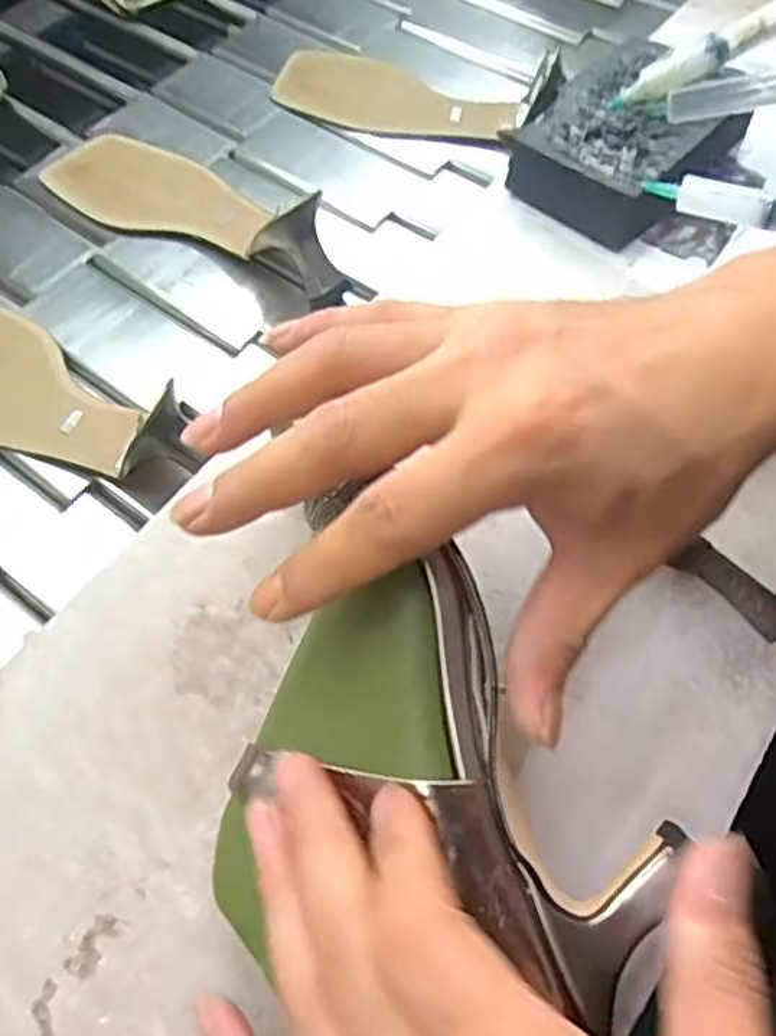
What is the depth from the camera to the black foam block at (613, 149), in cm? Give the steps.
Edges: (661, 47), (539, 212)
Actual span across the view ≈ 11.1 cm
Span in the image = sqrt((661 - 539)^2 + (212 - 47)^2) = 205 px
Focal length ≈ 810 px
Distance = focal length * actual span / span in the image = 810 * 11.1 / 205 = 43.9 cm
